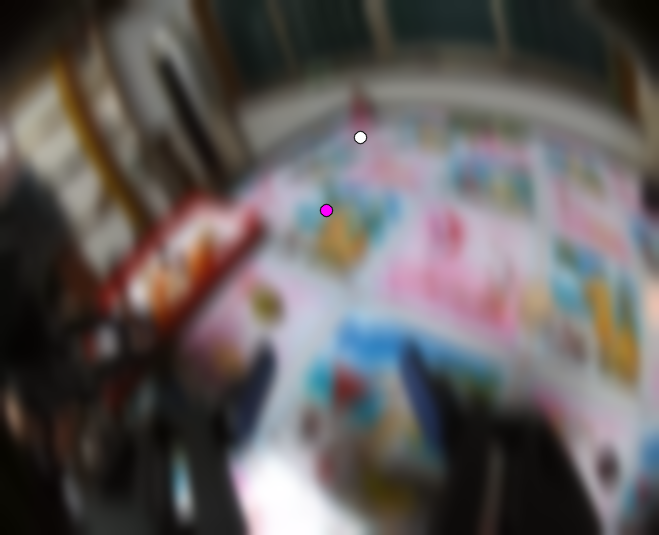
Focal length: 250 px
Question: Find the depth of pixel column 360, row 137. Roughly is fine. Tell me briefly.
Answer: Somewhere near 460 mm.

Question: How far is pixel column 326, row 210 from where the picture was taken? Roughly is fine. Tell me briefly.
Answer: Pixel column 326, row 210 sits about 304 mm away.

